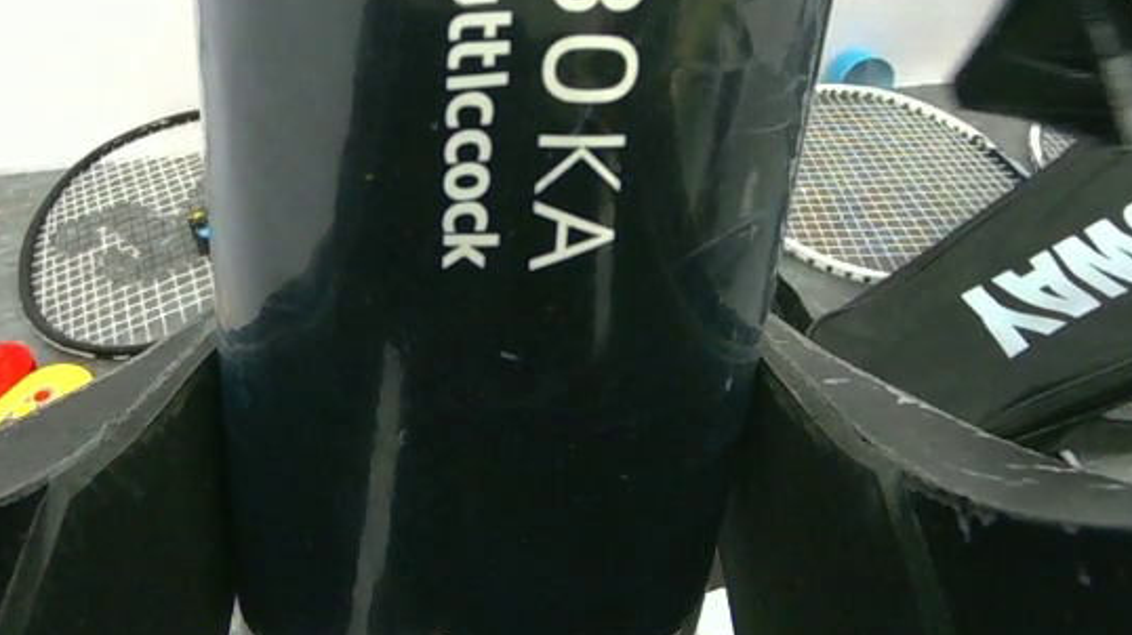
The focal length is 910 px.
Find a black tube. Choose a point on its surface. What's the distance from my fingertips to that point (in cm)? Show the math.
Where the fingertips would meet: pixel (486, 306), depth ≈ 14.9 cm
Black tube: pixel (499, 135), depth ≈ 7.4 cm
Ahead = object depth - fingertip depth = 7.4 - 14.9 = -7.5 cm
Right of the fingertips ≈ 0.2 cm
Down from the fingertips ≈ -2.3 cm
Total distance = √(ahead² + right² + down²) = √((-7.5)² + 0.2² + (-2.3)²) = 7.8 cm
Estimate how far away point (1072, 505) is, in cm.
6.2
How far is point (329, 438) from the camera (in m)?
0.09
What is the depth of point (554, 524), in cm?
8.9
